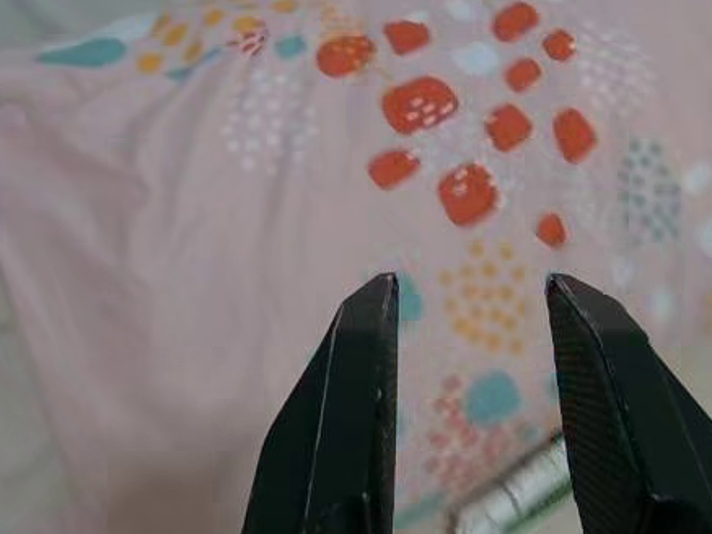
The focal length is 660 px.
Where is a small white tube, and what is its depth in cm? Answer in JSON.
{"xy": [514, 497], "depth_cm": 37.2}
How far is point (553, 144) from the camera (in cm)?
38.3
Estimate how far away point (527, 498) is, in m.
0.375
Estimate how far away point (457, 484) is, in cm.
34.3
